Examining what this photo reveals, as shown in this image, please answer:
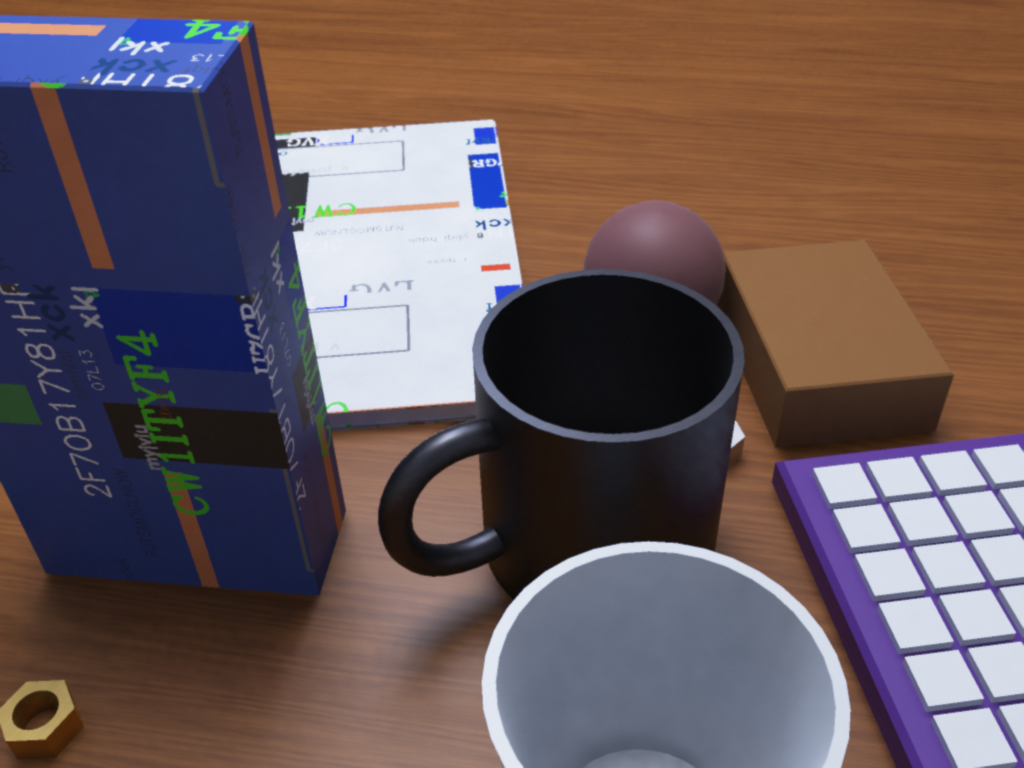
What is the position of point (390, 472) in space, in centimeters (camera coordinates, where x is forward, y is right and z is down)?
(38.9, -4.4, 3.2)

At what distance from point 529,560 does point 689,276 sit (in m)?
0.14

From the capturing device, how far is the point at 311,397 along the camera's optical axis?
0.33 m

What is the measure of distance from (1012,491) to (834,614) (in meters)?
0.08

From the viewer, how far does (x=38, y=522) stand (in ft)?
1.11

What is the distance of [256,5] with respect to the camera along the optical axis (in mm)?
723

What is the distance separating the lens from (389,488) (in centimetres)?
29.7

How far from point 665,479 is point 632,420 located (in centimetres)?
8.3

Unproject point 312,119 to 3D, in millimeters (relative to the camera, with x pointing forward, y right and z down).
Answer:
(597, -112, -148)

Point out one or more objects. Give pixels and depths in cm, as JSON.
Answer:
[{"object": "box", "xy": [831, 345], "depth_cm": 39.1}, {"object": "nut", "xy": [30, 707], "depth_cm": 31.4}]

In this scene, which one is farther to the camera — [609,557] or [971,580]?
[971,580]

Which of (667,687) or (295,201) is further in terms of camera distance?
(295,201)

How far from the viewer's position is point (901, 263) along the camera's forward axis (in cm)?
47.9

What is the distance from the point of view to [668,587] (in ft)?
0.88

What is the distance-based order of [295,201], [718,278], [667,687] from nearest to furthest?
[667,687] < [718,278] < [295,201]

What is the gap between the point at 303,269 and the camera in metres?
0.47

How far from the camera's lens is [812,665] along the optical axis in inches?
9.54

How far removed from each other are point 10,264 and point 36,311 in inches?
0.59
